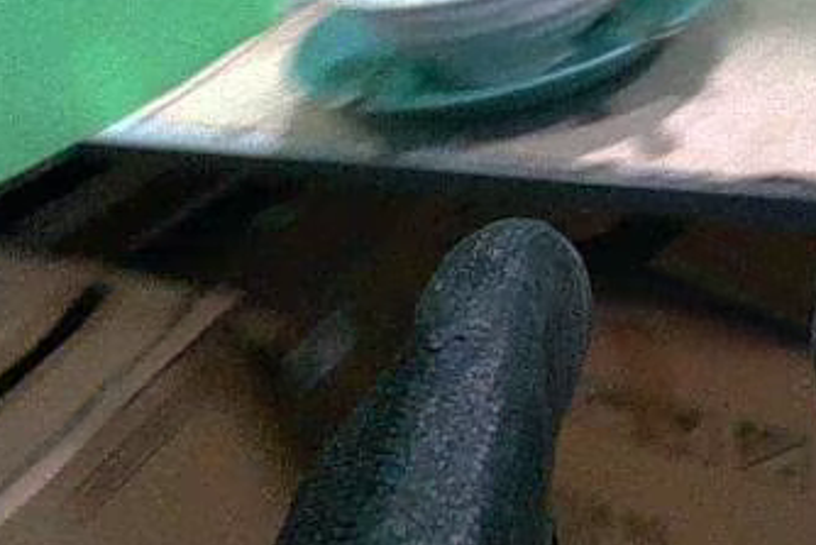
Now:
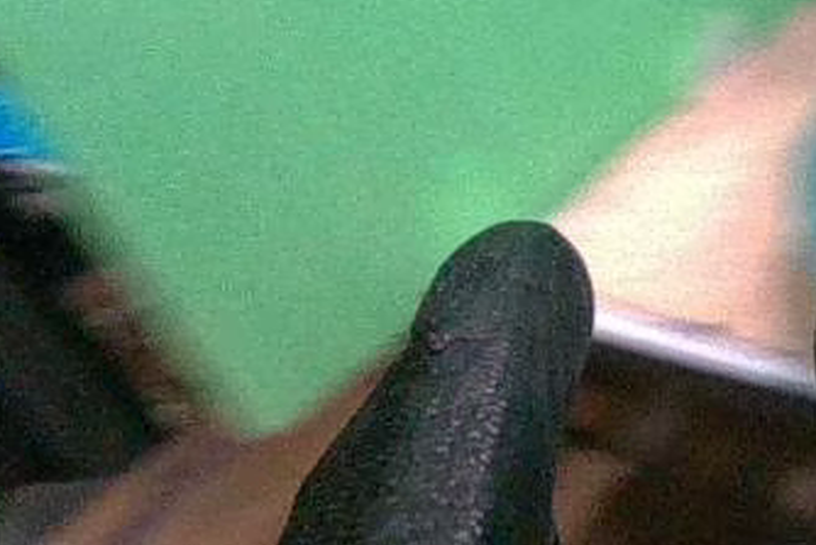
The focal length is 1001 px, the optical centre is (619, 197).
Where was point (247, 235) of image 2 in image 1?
out of view
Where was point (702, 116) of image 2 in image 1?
[291, 34]
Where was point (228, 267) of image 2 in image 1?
out of view
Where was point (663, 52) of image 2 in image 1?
out of view
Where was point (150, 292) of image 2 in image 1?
out of view
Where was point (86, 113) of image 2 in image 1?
out of view
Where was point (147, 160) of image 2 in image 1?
out of view
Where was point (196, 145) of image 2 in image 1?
out of view
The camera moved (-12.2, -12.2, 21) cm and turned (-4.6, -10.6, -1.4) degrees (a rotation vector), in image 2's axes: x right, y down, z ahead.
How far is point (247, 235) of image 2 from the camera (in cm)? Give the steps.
Same point in image 1: out of view, so can't triangulate
Depth ~ 31.9 cm
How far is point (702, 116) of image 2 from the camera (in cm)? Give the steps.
Same point in image 1: (291, 34)
Lens distortion: small
Corrected for the turn = (291, 34) rotated by (4.6, 10.6, 1.4) degrees = (488, -47)
Shift in x = 488 - 702 = -214 px
Pixels from centre = 488 - 619 = -131 px
Depth = (focal length * move right - pixels from centre * move ahead) / shift = (1001 * (-12.2) - (-131) * 21) / (-214) = (-12212.2 - (-2751)) / (-214) = -9461.2 / (-214) = 44.2 cm
